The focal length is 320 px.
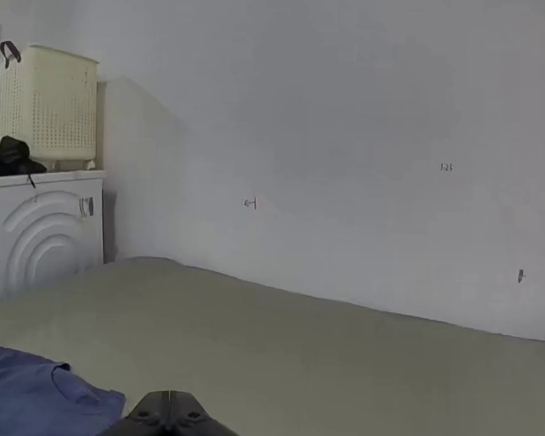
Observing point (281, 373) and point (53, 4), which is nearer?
point (281, 373)

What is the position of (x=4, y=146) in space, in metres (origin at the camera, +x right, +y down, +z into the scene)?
(-0.852, -0.268, 0.796)

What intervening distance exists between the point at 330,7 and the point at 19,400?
52.59 inches

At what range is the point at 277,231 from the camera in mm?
1134

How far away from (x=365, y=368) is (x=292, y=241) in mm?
556

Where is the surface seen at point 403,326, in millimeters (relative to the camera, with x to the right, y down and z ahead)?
(398, 296, 888)

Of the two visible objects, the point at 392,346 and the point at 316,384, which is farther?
the point at 392,346

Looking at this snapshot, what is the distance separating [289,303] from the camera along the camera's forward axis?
0.974m

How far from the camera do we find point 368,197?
3.409 feet

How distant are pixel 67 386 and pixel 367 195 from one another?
0.961 m

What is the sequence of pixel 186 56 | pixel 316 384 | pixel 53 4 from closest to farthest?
pixel 316 384
pixel 186 56
pixel 53 4

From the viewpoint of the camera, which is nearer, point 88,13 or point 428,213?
point 428,213

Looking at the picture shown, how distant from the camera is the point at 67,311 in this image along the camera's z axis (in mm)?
662

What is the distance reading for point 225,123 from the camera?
3.749ft

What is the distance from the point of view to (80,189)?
1.051m

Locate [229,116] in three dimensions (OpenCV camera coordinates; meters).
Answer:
(-0.141, -0.367, 1.133)

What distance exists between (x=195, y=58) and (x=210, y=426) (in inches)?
50.39

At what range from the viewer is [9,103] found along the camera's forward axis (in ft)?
2.906

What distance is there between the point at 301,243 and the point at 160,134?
2.257 ft

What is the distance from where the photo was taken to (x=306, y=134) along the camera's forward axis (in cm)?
107.1

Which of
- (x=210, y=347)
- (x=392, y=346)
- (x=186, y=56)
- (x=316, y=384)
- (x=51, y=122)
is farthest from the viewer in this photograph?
(x=186, y=56)

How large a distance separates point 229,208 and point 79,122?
709 millimetres

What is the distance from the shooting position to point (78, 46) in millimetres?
1284
